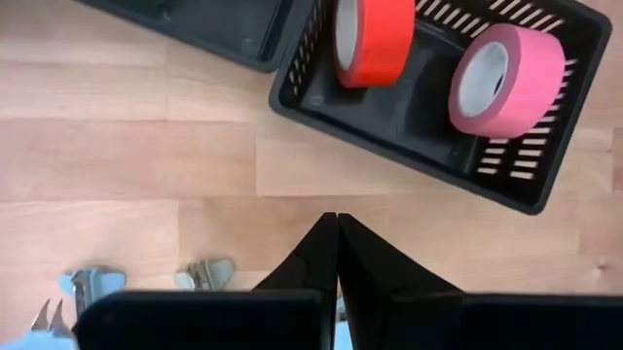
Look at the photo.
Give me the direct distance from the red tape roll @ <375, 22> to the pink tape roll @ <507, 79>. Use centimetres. That's roughly 7.6 centimetres.
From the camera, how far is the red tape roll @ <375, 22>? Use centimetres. Close to 14.5 centimetres.
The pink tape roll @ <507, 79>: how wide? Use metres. Something like 0.060 metres.
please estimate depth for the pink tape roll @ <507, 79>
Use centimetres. Looks like 16.1 centimetres.
